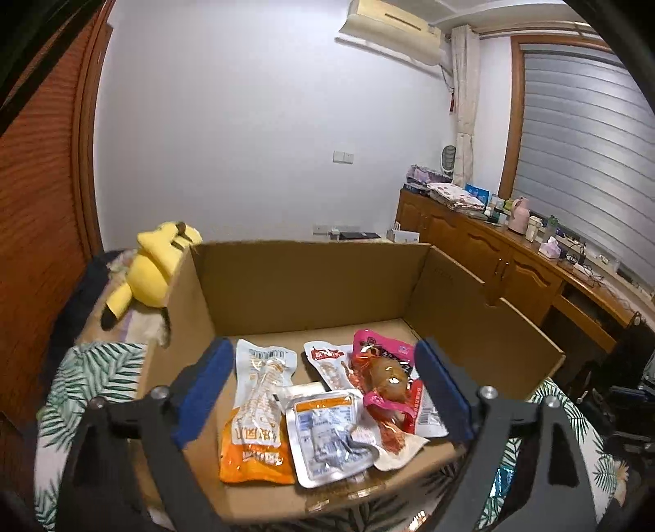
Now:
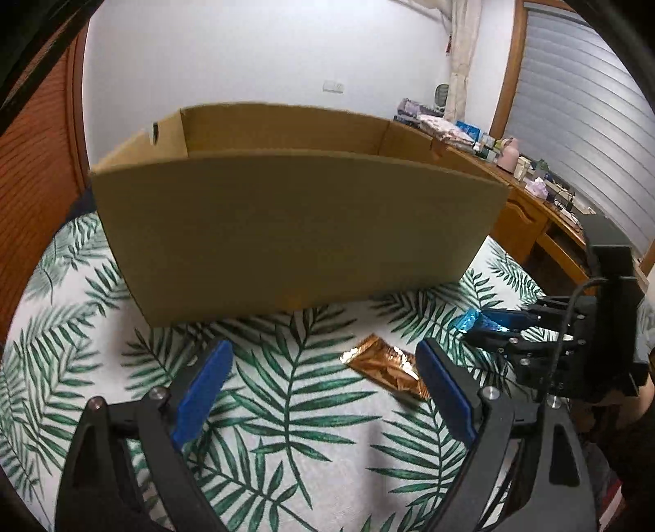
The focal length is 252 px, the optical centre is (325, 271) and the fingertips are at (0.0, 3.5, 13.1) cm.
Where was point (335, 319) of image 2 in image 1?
[389, 507]
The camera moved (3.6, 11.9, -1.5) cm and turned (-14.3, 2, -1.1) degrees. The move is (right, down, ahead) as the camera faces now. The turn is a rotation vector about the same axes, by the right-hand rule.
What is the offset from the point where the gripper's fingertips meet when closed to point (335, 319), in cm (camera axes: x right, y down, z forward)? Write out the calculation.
In image 1: (389, 507)
Lens distortion: too large to triangulate
Depth by eye ≈ 19.5 cm
Right of the camera = (x - centre x) · depth / focal length = (335 - 325) · 19.5 / 252 = 0.8 cm
Down from the camera = (y - centre y) · depth / focal length = (319 - 271) · 19.5 / 252 = 3.7 cm
Offset = (right, down, depth) - fingertips = (0.8, 3.7, 19.5) - (0.0, 3.5, 13.1) = (0.8, 0.2, 6.4) cm
Between the fingers? no
